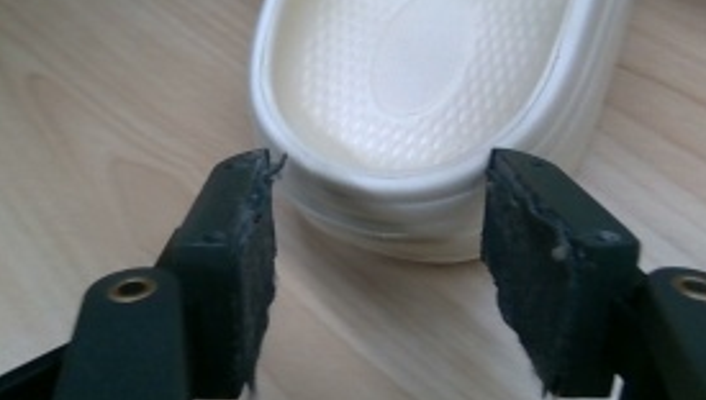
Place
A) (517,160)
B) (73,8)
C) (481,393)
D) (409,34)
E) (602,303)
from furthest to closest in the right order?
1. (73,8)
2. (409,34)
3. (481,393)
4. (517,160)
5. (602,303)

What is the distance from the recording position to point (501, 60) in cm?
15.7

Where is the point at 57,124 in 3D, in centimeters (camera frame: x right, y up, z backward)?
(-10.6, 2.7, -19.5)

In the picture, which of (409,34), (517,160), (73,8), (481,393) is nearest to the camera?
(517,160)

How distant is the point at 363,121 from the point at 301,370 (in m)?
0.070

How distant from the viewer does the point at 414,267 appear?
15.5 cm

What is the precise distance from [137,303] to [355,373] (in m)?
0.092

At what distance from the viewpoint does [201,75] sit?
0.193 metres

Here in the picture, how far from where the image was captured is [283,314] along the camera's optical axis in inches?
6.15

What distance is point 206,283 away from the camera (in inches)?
2.84

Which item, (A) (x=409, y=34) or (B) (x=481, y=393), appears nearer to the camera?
(B) (x=481, y=393)

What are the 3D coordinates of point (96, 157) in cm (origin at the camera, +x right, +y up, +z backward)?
(-8.8, 1.4, -18.7)

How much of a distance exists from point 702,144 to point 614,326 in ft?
0.349

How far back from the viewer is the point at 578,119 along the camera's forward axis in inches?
5.80

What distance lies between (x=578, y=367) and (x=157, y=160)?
14.6 centimetres

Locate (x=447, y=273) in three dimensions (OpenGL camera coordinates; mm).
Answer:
(25, -20, -153)

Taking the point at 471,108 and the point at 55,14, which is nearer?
the point at 471,108

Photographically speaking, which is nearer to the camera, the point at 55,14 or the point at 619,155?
the point at 619,155

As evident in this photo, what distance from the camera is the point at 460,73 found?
16.0cm

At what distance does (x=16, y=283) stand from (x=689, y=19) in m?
0.225

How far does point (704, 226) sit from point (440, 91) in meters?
0.077

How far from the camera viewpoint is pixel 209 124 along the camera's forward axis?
184mm

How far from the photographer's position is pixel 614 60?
0.542 feet
